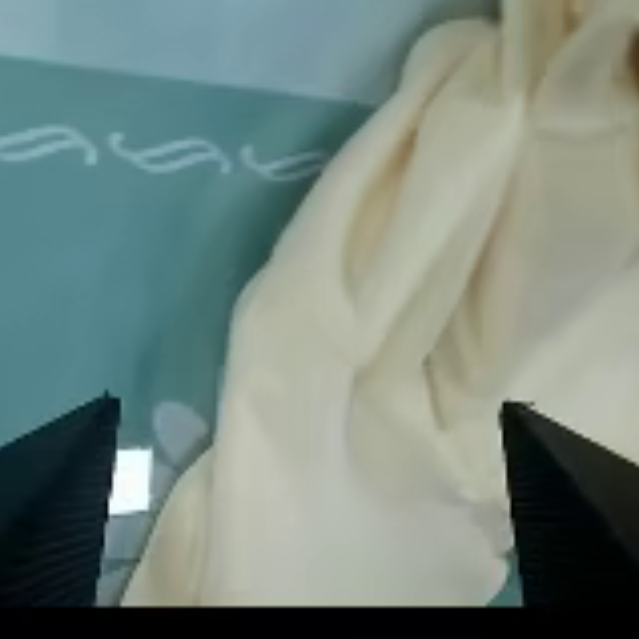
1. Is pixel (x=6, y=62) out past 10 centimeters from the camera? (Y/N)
Y
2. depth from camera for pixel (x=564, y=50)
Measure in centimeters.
28.8 centimeters
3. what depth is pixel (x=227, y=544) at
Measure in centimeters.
29.4 centimeters
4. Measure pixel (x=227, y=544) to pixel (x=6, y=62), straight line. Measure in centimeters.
15.6 centimeters
